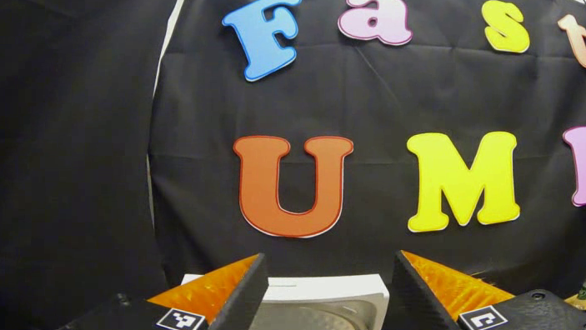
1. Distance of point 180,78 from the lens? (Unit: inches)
27.5 inches
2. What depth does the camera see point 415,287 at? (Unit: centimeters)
10.4 centimeters
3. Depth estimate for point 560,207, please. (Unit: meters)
0.437 meters
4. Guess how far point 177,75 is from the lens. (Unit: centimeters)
70.1 centimeters
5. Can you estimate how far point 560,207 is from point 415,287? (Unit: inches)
29.1 inches
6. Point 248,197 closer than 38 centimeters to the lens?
no
